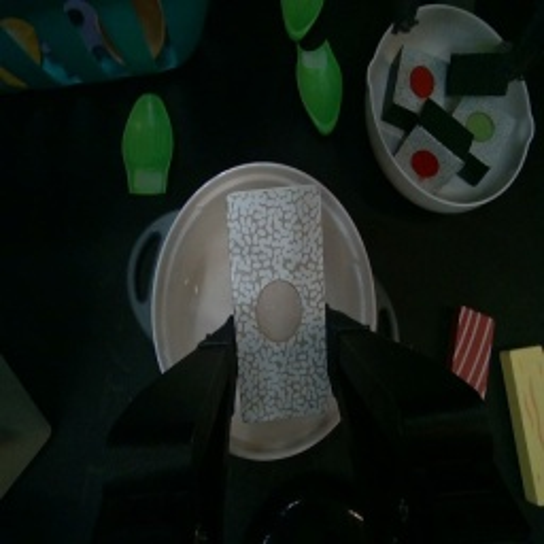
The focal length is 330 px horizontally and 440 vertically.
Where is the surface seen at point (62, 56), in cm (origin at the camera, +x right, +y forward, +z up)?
(-14.2, 22.3, 11.1)

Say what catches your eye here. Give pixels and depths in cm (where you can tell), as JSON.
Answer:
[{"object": "pot", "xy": [183, 266], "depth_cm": 20.6}, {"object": "rice", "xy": [277, 279]}]

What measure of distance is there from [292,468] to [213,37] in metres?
0.26

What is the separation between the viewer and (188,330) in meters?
0.22

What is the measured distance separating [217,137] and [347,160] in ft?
0.34

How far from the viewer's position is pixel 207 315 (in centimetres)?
23.6

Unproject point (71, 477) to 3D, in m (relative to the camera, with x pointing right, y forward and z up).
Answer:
(-0.136, 0.222, -0.102)

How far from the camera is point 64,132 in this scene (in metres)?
0.25

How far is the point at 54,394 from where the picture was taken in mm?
228

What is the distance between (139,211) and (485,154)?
0.27m

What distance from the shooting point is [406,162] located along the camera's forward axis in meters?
0.26

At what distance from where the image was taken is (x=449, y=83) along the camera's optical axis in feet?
0.87

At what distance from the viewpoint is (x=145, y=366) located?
0.771 ft

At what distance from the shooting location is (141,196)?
0.25 metres

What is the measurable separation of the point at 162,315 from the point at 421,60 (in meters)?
0.25
